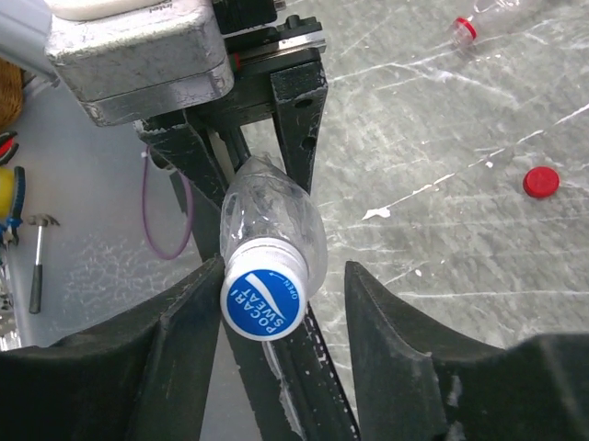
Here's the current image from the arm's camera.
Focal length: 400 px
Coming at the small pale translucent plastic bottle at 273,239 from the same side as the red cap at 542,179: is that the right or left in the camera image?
Right

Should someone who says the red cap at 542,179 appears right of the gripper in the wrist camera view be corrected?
No

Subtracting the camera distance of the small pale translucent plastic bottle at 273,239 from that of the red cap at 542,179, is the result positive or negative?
Positive

